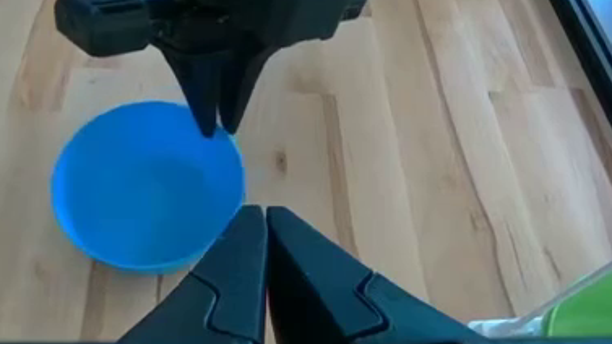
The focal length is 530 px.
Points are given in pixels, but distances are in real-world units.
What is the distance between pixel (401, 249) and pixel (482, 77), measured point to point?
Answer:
approximately 19.1 centimeters
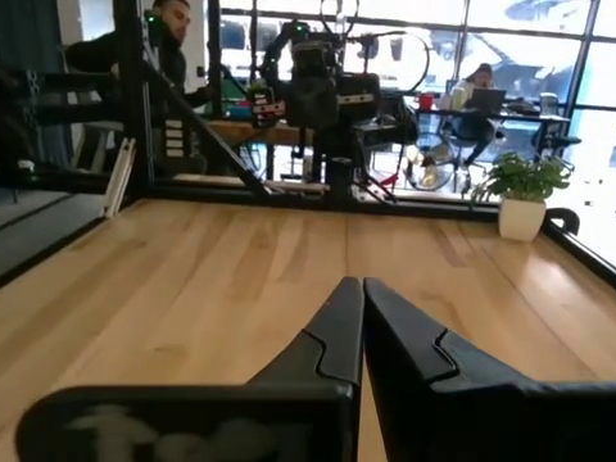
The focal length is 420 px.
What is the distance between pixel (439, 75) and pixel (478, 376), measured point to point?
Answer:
approximately 472.7 centimeters
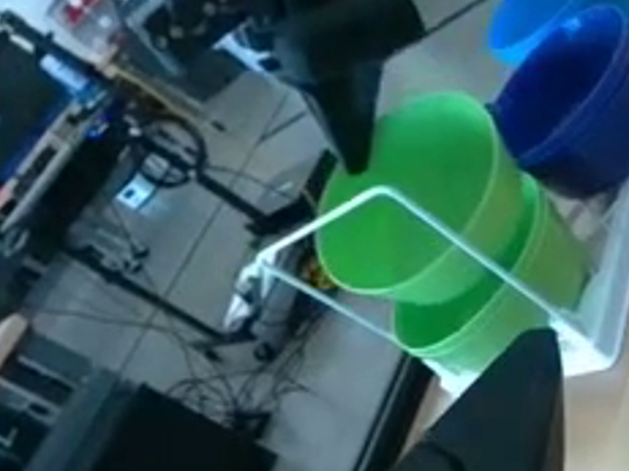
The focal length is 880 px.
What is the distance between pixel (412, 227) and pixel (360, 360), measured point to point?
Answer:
approximately 235.0 centimeters
